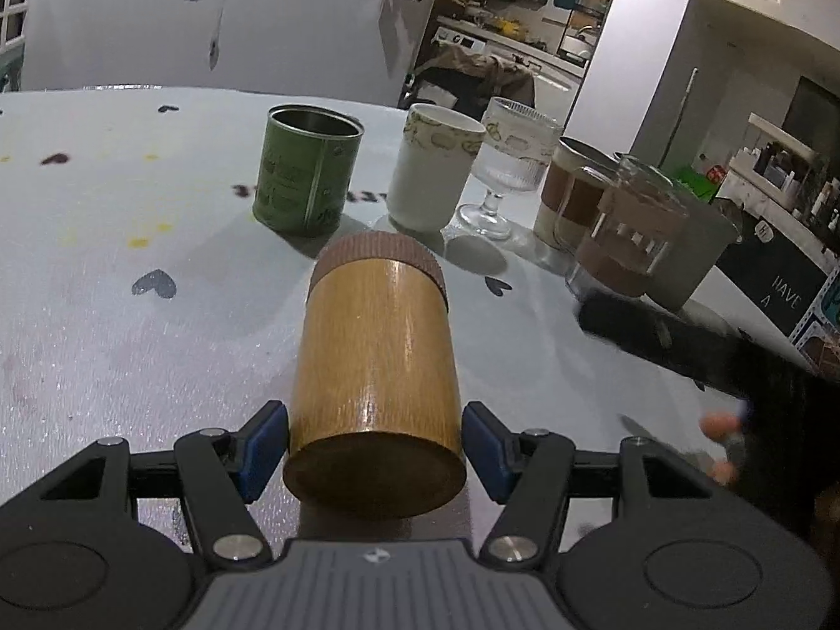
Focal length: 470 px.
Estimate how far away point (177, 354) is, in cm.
22.6
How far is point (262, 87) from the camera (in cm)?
116.8
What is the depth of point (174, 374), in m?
0.215
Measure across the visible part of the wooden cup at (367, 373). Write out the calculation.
Physical span ≈ 5.3 cm
Opposite edges: (297, 366), (457, 384)
Span in pixels = √((457 - 297)² + (384 - 366)²) = 161 px
